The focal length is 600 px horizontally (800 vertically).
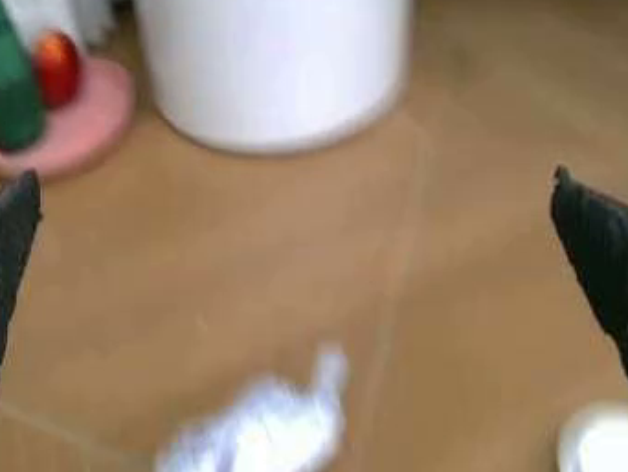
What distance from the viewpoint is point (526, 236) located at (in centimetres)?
60.3

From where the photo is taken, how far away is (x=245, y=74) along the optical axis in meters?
0.658

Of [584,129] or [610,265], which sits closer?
[610,265]

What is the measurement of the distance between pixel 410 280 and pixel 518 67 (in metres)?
0.353

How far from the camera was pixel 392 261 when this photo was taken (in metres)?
0.587

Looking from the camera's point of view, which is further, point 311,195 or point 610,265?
point 311,195

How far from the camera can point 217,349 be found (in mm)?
527

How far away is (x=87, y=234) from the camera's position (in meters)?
0.632

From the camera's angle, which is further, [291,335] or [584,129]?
[584,129]

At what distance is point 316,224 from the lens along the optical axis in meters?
0.626

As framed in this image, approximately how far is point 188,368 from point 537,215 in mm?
360

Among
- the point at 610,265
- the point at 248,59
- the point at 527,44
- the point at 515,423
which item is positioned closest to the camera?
the point at 610,265

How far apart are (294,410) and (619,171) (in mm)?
437

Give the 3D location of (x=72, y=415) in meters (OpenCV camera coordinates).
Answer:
(-0.203, 0.113, 0.484)

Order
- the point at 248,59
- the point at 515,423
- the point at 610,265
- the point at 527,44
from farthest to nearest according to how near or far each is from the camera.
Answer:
1. the point at 527,44
2. the point at 248,59
3. the point at 515,423
4. the point at 610,265

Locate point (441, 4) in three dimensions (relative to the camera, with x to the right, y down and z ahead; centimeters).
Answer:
(19.3, -27.0, 94.5)

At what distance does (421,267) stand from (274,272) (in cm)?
13.9

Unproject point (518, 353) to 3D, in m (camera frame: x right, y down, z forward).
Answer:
(0.162, 0.070, 0.516)

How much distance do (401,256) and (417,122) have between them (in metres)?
0.191

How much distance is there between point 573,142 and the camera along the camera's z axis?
69.5 centimetres

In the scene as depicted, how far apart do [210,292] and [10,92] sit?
35.1cm

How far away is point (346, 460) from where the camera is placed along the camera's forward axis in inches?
18.04

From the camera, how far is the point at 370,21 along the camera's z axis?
68.2 cm
